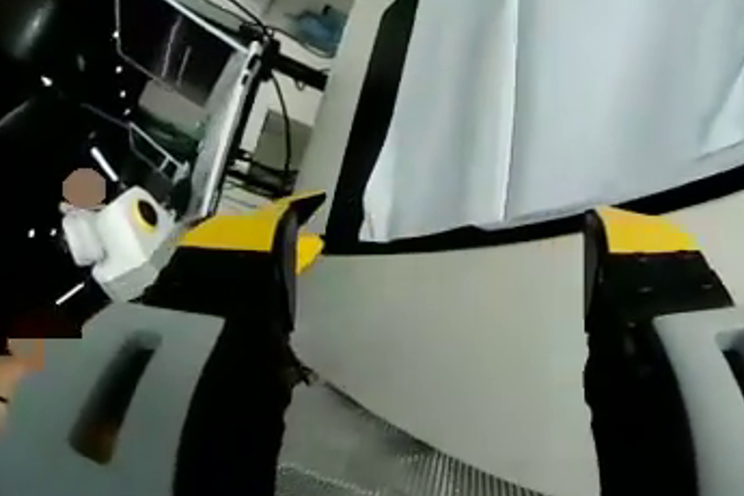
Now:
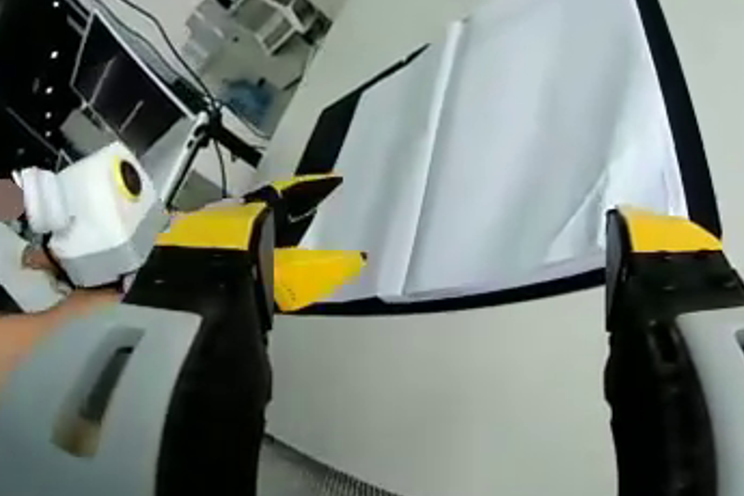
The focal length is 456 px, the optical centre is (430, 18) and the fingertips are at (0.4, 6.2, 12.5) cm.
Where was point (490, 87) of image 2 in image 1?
out of view
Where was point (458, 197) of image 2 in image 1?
[563, 84]
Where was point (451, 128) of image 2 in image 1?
out of view
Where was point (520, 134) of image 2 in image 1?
out of view
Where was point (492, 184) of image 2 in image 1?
[607, 57]
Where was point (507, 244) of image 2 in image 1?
[645, 135]
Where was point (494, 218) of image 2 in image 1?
[618, 103]
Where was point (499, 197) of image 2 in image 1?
[617, 66]
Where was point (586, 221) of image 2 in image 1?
out of view
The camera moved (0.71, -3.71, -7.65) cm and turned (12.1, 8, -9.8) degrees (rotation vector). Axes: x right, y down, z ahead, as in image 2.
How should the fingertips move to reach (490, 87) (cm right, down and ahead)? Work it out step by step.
Match in image 1: out of view, so can't triangulate
Depth ≈ 35.7 cm
Right of the camera = (x - centre x) * depth / focal length = (490 - 430) * 35.7 / 456 = 4.7 cm
Down from the camera = (y - centre y) * depth / focal length = (87 - 18) * 35.7 / 456 = 5.4 cm
Offset = (right, down, depth) - fingertips = (4.7, 5.4, 35.7) - (0.4, 6.2, 12.5) = (4.3, -0.8, 23.2) cm
Between the fingers? no
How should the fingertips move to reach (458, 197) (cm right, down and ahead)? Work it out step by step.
Match in image 1: (563, 84)
Lens distortion: too large to triangulate
Depth ≈ 29.2 cm
Right of the camera ≈ 1.9 cm
Down from the camera ≈ 12.1 cm
Offset = (right, down, depth) - fingertips = (1.9, 12.1, 29.2) - (0.4, 6.2, 12.5) = (1.5, 5.9, 16.7) cm
Between the fingers? no
